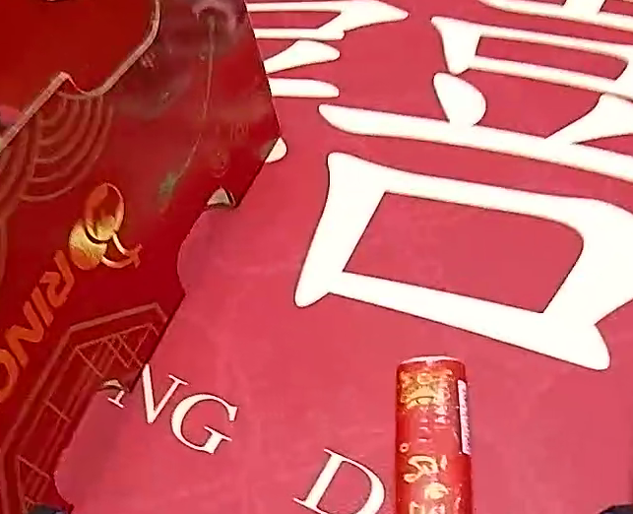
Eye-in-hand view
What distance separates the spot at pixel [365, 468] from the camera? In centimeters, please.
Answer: About 14.7 centimeters.
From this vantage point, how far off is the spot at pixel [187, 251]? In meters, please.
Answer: About 0.211 meters.
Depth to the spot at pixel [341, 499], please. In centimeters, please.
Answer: About 14.3 centimeters.
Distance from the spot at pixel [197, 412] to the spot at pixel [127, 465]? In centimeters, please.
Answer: About 2.6 centimeters.
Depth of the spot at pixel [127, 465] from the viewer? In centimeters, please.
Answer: About 16.1 centimeters.
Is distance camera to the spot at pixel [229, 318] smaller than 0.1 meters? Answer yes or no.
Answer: No.
